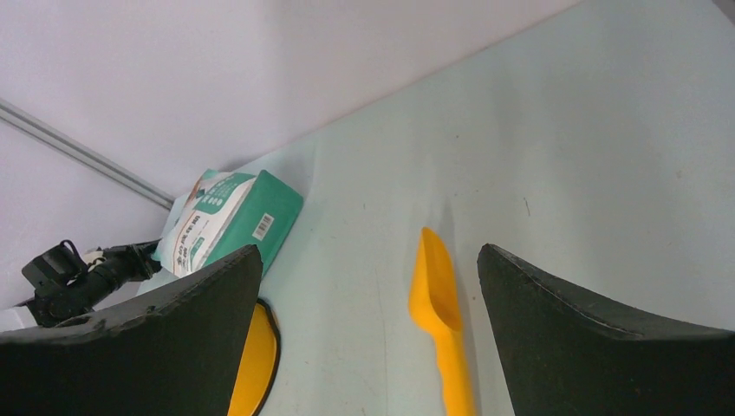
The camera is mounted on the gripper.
Prompt: Give the horizontal offset in the image from the fingertips to the scoop at pixel (432, 296).
A. right 6.2 cm
B. left 6.2 cm
Response: A.

Prompt: How far forward until the jaws are level with the scoop at pixel (432, 296)?
A. 5.6 cm
B. 8.6 cm
Response: B.

